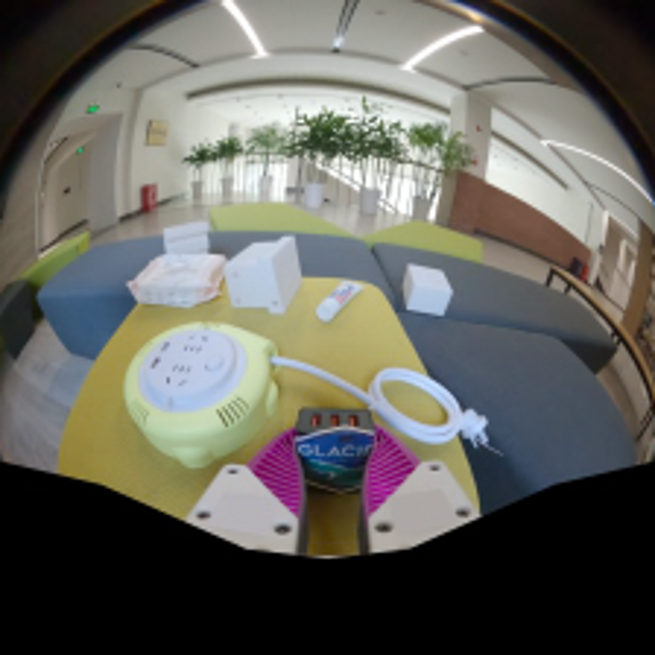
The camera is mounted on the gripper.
The estimated depth of the spot at (513, 244) from the camera is 14.5 ft.
The estimated depth of the spot at (346, 182) from the camera is 13.6 ft.
The estimated depth of the spot at (311, 302) from the camera is 1.2 ft.
The estimated depth of the spot at (334, 179) from the camera is 13.5 ft.
The estimated depth of the spot at (317, 381) from the camera is 0.8 ft.
The estimated depth of the spot at (326, 226) from the camera is 3.3 ft.
The spot at (317, 381) and the spot at (326, 226) sit about 2.9 ft from each other.
The spot at (250, 147) is at a depth of 15.2 ft.
